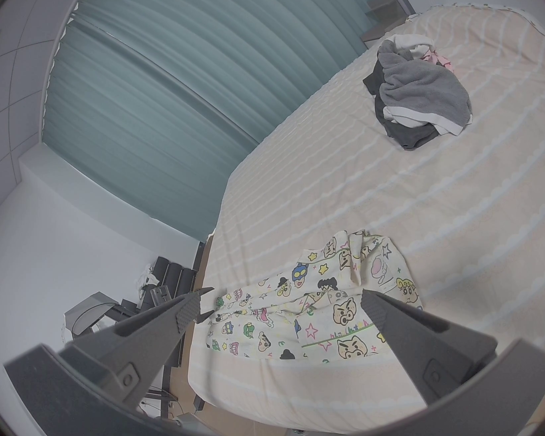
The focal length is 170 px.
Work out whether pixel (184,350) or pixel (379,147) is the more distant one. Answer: pixel (184,350)
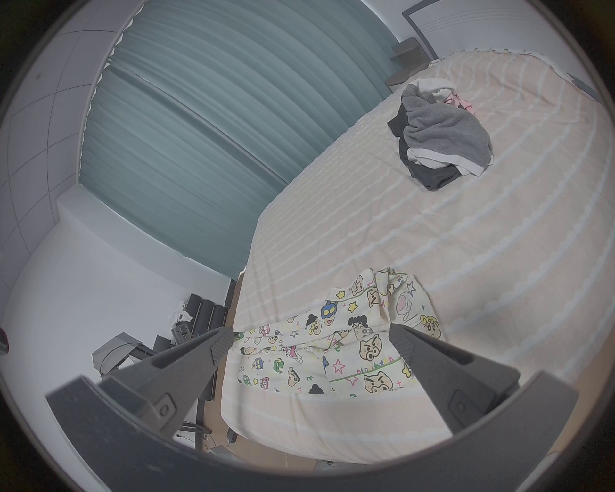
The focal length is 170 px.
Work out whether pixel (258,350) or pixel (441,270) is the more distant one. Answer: pixel (258,350)
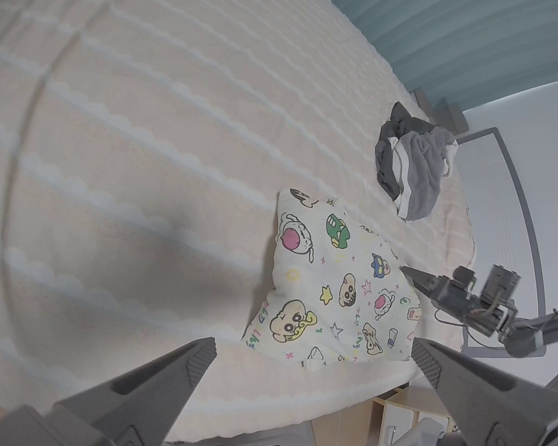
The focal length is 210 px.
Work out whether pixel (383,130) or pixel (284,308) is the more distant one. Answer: pixel (383,130)
